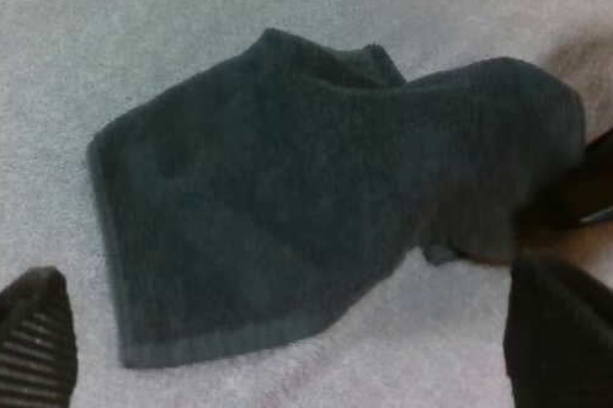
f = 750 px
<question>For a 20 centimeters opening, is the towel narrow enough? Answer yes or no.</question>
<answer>yes</answer>
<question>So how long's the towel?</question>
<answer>approximately 27.4 centimeters</answer>
